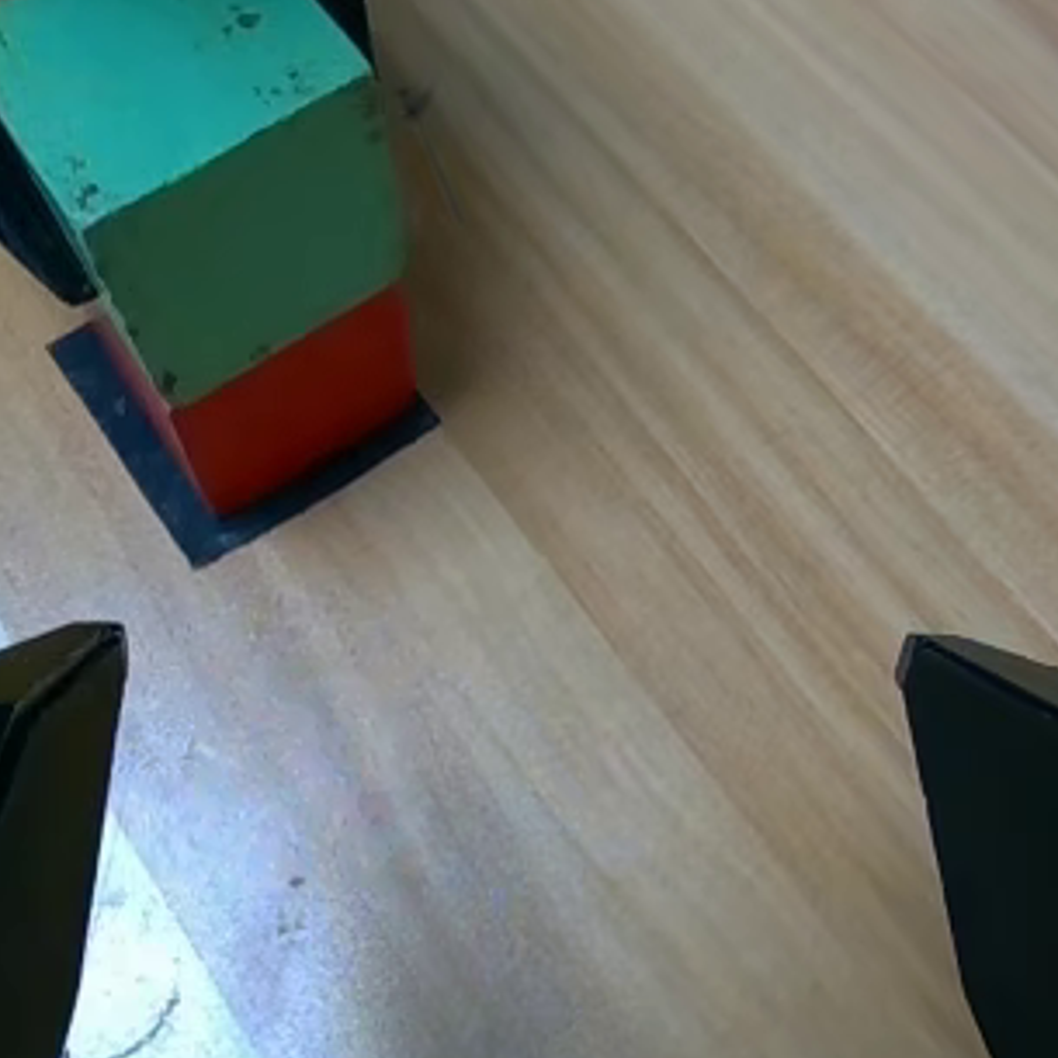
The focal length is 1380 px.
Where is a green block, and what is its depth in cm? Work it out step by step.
Position in the image: (195, 116)
Opposite edges: (66, 218), (358, 50)
Span in pixels = √((358 - 66)² + (218 - 50)²) = 337 px
Physical span ≈ 4.0 cm
Depth = focal length · physical span / span in pixels = 1380 · 4.0 / 337 = 16.4 cm
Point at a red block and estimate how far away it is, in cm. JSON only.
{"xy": [334, 386], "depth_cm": 21.9}
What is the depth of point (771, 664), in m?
0.22
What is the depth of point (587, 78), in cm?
26.2
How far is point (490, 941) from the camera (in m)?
0.20
